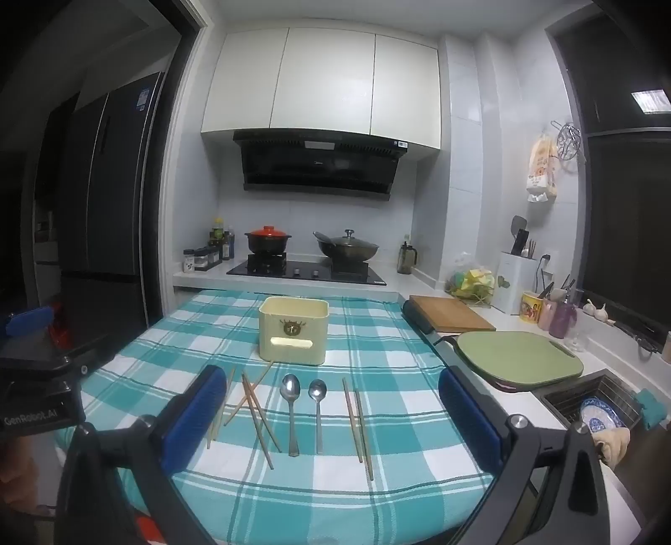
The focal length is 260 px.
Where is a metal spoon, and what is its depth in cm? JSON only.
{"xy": [289, 388], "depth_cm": 47.5}
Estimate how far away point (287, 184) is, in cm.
140.8
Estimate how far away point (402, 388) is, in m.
0.52
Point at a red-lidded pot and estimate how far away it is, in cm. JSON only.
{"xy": [264, 241], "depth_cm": 124.8}
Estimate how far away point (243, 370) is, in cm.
53.7
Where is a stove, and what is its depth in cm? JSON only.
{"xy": [269, 266], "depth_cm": 127.7}
